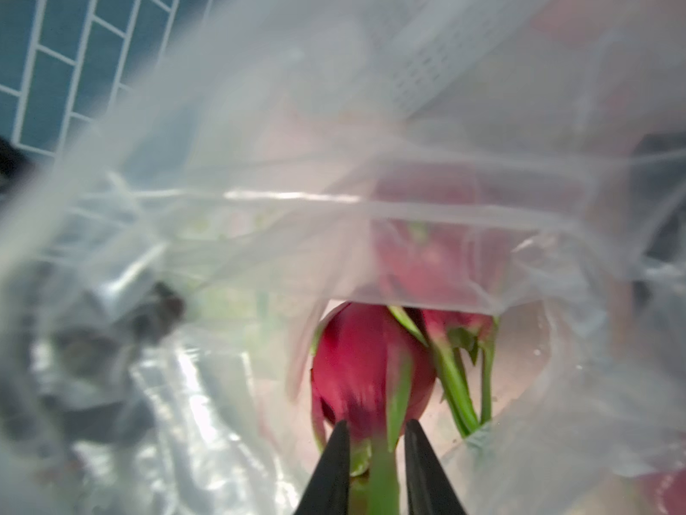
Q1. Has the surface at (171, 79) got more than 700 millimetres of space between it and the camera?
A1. no

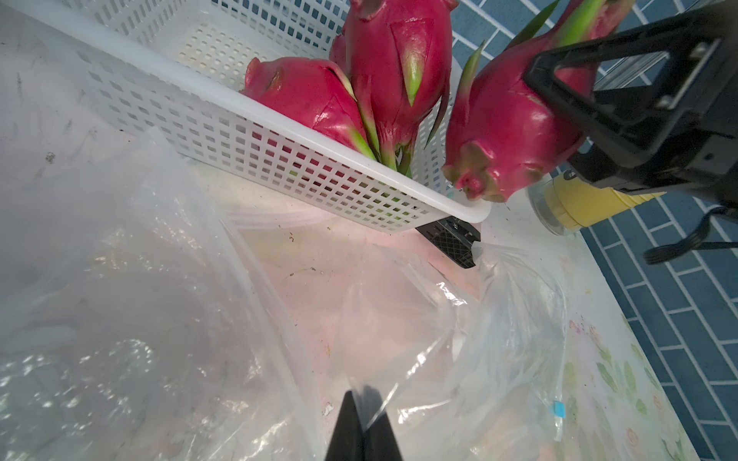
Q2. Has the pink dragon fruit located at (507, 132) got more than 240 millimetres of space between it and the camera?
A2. no

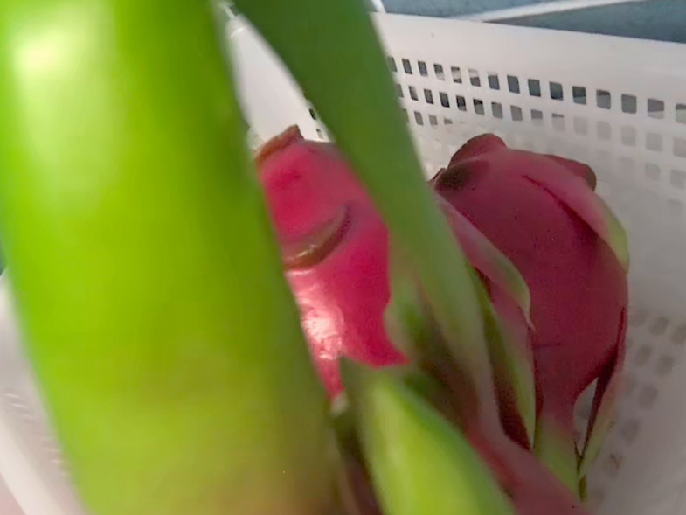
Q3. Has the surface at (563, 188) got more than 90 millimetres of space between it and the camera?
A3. yes

